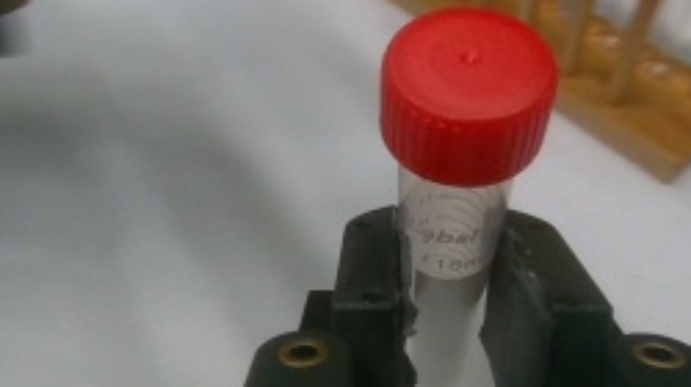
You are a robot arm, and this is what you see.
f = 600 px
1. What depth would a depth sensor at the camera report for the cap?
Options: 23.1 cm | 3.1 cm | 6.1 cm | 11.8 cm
6.1 cm
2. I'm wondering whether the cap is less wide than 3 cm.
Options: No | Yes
Yes
